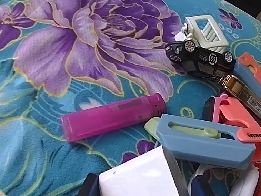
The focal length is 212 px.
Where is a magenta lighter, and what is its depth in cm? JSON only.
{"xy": [114, 116], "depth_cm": 15.1}
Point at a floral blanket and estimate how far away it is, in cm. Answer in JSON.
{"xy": [2, 87], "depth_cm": 14.1}
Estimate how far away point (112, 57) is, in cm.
19.0
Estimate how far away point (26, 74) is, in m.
0.153
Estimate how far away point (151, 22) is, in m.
0.234
